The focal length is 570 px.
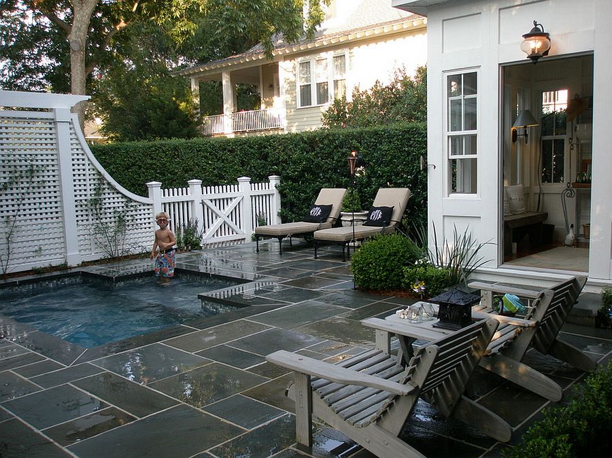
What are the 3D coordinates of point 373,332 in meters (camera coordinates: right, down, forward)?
(0.63, 0.97, 5.36)

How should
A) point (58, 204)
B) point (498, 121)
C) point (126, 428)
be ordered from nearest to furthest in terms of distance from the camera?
point (126, 428) < point (498, 121) < point (58, 204)

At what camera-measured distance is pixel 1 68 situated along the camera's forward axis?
62.4 feet

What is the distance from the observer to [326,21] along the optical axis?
18906 mm

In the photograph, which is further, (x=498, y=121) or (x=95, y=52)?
(x=95, y=52)

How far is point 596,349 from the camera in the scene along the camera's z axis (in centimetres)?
468

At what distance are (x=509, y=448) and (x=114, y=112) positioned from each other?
73.2ft

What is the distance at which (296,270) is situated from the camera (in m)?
8.68

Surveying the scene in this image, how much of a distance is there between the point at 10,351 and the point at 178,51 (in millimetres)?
24572

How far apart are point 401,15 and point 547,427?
15159 mm

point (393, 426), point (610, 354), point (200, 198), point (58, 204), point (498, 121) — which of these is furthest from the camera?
point (200, 198)

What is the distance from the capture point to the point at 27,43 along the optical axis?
18.0 metres

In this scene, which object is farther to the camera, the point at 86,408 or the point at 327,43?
the point at 327,43

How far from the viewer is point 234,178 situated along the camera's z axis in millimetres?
13312

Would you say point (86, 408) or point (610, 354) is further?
point (610, 354)

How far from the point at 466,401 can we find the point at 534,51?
167 inches

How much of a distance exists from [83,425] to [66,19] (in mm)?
16434

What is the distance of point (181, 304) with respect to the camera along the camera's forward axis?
735 cm

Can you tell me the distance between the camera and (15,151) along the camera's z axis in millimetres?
9125

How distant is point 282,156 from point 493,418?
32.1ft

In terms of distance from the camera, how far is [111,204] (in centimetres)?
1022

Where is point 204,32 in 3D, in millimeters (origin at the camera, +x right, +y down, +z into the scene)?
(-4348, -8390, 24547)

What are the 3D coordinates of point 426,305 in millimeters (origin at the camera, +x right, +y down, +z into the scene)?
(906, 574, 4309)
